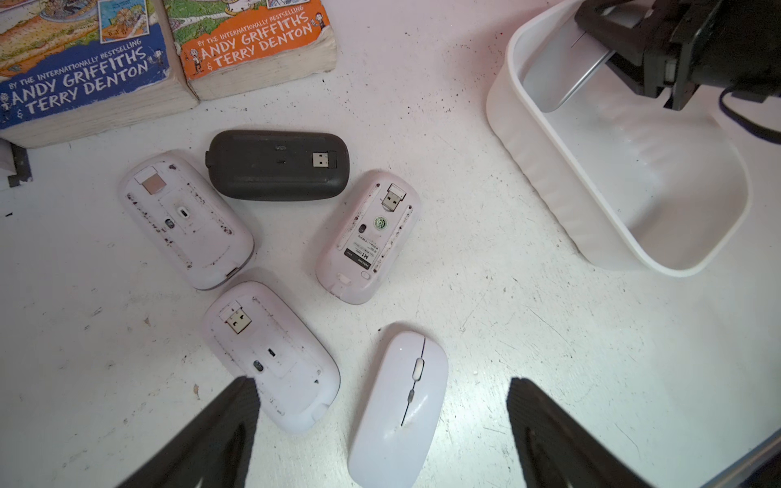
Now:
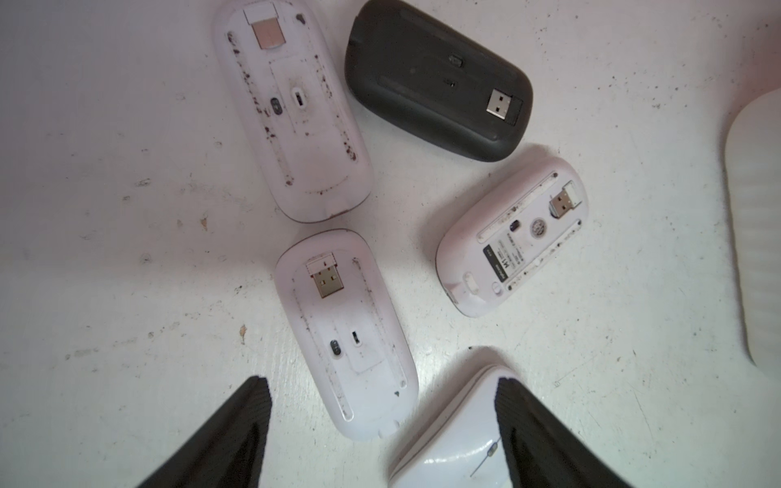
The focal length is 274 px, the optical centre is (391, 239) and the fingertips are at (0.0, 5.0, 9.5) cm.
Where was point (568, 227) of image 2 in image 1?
[402, 213]
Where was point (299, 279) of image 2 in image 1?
[217, 327]
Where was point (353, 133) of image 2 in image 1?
[227, 218]
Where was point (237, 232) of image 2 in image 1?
[172, 318]
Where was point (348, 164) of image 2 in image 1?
[227, 238]
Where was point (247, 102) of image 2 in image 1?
[150, 229]
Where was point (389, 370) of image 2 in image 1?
[304, 366]
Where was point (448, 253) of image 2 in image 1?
[320, 266]
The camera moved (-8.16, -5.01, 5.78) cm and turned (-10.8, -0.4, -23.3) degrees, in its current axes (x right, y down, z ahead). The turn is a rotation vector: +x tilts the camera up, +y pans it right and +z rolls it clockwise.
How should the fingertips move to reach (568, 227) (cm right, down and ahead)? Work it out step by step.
Same point in image 1: (402, 213)
Lens distortion: small
Corrected for the turn = (402, 213) rotated by (10.8, 0.4, 23.3) degrees = (425, 168)
Disparity in x = 425 - 568 = -143 px
Pixels from centre = 425 - 391 = 34 px
Depth = (focal length · move right - pixels from centre · move ahead) / disparity = (274 · (-8.16) - 34 · 5.78) / (-143) = (-2235.84 - 196.52) / (-143) = -2432.36 / (-143) = 17.0 cm
Right of the camera = (x - centre x) · depth / focal length = (568 - 391) · 17.0 / 274 = 11.0 cm
Down from the camera = (y - centre y) · depth / focal length = (227 - 239) · 17.0 / 274 = -0.7 cm
Offset = (right, down, depth) - fingertips = (11.0, -0.7, 17.0) - (0.0, 5.0, 9.5) = (11.0, -5.7, 7.5) cm
Between the fingers? no
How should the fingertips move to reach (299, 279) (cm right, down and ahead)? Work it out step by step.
Same point in image 1: (217, 327)
Lens distortion: small
Corrected for the turn = (217, 327) rotated by (10.8, 0.4, 23.3) degrees = (213, 201)
Disparity in x = 213 - 299 = -86 px
Pixels from centre = 213 - 391 = -178 px
Depth = (focal length · move right - pixels from centre · move ahead) / disparity = (274 · (-8.16) - (-178) · 5.78) / (-86) = (-2235.84 - (-1028.84)) / (-86) = -1207 / (-86) = 14.0 cm
Right of the camera = (x - centre x) · depth / focal length = (299 - 391) · 14.0 / 274 = -4.7 cm
Down from the camera = (y - centre y) · depth / focal length = (279 - 239) · 14.0 / 274 = 2.0 cm
Offset = (right, down, depth) - fingertips = (-4.7, 2.0, 14.0) - (0.0, 5.0, 9.5) = (-4.7, -3.0, 4.5) cm
Between the fingers? no
